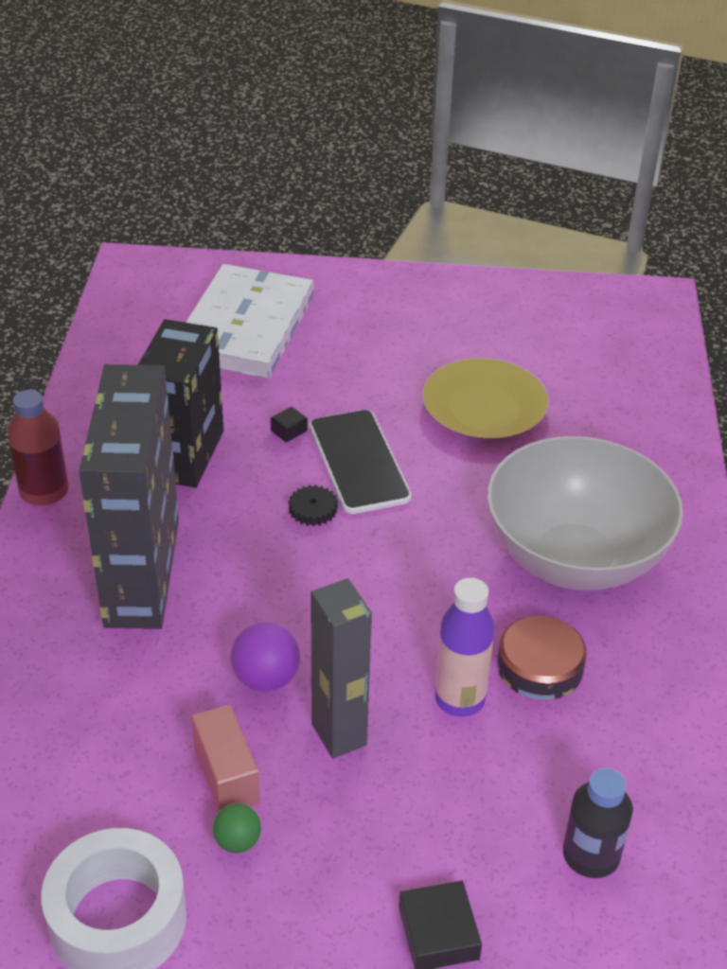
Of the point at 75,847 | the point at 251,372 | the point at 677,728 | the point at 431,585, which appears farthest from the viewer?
the point at 251,372

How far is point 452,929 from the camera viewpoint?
1163mm

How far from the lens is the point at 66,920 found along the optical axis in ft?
3.735

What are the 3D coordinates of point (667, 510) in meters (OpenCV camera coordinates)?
(0.319, 0.027, 1.491)

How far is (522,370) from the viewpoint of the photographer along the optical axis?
5.635ft

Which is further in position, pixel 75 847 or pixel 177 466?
pixel 177 466

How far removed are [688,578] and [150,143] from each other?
2.614m

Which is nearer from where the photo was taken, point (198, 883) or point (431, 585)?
point (198, 883)

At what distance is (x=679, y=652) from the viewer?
1.421m

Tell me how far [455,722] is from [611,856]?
8.17 inches

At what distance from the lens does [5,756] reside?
1312 millimetres

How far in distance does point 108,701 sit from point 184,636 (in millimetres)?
106

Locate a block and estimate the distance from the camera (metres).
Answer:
(225, 757), 1.254 metres

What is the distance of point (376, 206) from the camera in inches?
139.16

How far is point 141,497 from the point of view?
1304mm

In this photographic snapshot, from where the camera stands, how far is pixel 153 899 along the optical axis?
1207 mm

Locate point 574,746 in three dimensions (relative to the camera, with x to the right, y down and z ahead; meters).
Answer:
(0.197, 0.245, 1.334)

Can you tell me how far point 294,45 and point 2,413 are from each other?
1.769 m
